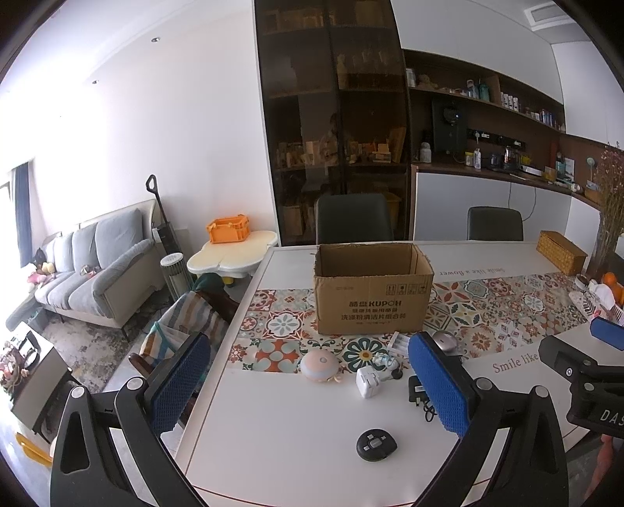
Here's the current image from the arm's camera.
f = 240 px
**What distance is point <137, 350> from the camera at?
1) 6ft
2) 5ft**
2

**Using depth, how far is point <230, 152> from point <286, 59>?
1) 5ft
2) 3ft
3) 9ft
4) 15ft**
2

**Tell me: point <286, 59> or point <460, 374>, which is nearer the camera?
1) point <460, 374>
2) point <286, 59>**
1

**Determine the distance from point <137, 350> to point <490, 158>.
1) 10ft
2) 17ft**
1

